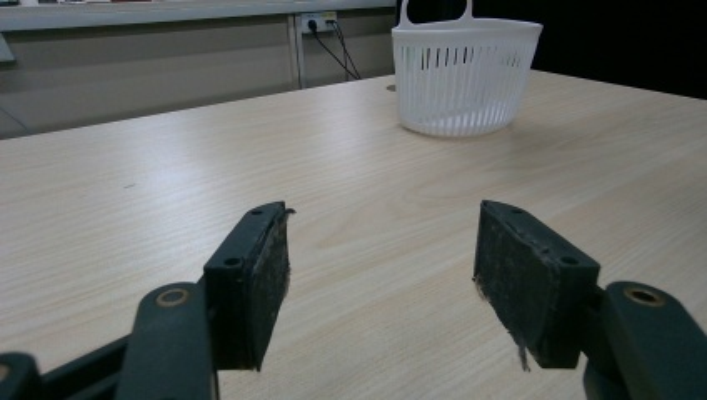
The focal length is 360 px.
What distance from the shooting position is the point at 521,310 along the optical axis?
0.080 metres

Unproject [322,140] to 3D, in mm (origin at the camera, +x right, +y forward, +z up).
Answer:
(-30, 353, 58)

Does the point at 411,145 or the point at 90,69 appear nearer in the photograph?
the point at 411,145

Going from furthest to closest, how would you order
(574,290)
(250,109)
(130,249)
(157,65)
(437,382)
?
(157,65)
(250,109)
(130,249)
(437,382)
(574,290)

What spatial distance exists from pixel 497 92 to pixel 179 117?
1.163 feet

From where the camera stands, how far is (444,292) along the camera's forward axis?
0.590ft

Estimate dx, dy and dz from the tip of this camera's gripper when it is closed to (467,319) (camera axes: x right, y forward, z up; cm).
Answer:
(4.3, 5.1, -4.7)

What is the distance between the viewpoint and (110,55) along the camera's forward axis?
51.53 inches

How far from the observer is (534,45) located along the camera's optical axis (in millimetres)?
329

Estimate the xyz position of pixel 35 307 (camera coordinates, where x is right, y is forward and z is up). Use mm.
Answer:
(-155, 175, -52)

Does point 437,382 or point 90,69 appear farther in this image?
point 90,69

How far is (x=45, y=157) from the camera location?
0.334 meters

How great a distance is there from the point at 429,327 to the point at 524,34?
0.273m

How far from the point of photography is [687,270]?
0.189m

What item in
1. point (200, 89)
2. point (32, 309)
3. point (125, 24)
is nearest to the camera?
point (32, 309)

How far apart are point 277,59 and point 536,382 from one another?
5.613 ft

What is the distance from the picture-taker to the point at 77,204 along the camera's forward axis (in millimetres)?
259

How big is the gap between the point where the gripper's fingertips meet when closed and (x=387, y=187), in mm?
159

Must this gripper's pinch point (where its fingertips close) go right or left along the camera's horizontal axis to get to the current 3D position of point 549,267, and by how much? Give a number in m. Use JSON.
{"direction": "right", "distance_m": 0.028}

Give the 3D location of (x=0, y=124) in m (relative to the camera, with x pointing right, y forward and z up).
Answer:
(-1.206, 1.231, 0.260)

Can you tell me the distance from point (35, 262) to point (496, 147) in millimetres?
347

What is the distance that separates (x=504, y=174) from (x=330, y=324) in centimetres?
19.4

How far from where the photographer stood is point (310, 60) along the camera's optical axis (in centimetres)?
171.2

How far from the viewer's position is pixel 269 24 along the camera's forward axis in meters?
1.556

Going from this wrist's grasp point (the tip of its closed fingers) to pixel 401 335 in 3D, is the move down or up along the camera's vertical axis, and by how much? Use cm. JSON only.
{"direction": "down", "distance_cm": 5.2}

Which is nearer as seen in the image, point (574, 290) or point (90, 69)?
point (574, 290)

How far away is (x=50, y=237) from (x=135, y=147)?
5.81 inches
